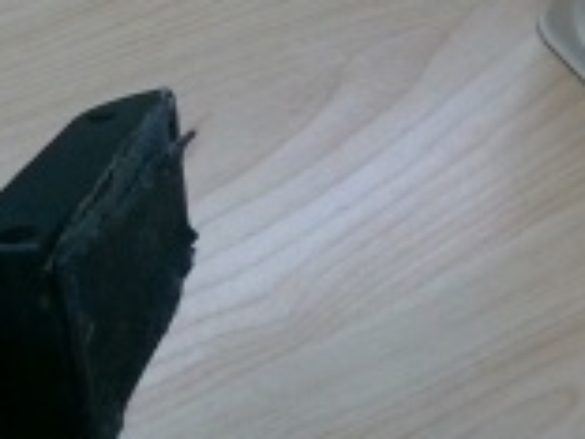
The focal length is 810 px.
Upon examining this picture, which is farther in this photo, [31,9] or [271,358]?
[31,9]

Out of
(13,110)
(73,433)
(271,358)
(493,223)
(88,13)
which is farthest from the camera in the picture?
(88,13)

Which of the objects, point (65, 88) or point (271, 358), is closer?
point (271, 358)

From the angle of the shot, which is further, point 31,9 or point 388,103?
point 31,9

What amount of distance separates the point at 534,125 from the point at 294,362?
0.113m

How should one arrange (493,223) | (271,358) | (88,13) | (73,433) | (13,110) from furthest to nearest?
(88,13), (13,110), (493,223), (271,358), (73,433)

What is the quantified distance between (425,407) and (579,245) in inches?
2.77

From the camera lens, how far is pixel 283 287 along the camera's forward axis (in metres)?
0.234

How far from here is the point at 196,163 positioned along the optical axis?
256mm

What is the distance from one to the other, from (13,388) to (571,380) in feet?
0.572

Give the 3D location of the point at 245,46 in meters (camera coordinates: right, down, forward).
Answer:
(-0.015, -0.060, 0.281)

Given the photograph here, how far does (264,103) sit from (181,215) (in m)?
0.162

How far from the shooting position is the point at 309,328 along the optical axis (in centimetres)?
22.7

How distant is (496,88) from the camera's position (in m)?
0.271

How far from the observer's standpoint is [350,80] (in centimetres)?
27.3

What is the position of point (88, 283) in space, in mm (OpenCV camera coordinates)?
(-19, 6, 81)

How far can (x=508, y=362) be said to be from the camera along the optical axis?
221 mm

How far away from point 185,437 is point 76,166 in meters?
0.139

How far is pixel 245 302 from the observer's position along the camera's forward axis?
0.232 metres

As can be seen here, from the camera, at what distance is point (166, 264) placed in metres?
0.104

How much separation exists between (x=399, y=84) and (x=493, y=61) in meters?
0.036

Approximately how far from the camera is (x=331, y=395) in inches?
8.55

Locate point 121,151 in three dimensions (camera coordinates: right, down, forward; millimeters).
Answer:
(-18, -8, 92)
